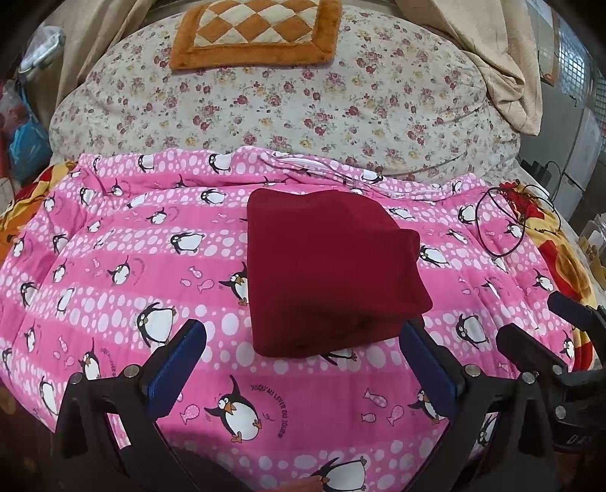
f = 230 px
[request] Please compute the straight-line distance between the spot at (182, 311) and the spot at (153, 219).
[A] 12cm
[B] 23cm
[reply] B
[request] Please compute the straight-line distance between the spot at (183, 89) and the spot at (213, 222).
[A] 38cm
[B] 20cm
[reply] A
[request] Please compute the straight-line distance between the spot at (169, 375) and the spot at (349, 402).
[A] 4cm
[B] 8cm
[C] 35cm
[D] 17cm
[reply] D
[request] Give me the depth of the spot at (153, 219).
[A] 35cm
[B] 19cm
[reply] A
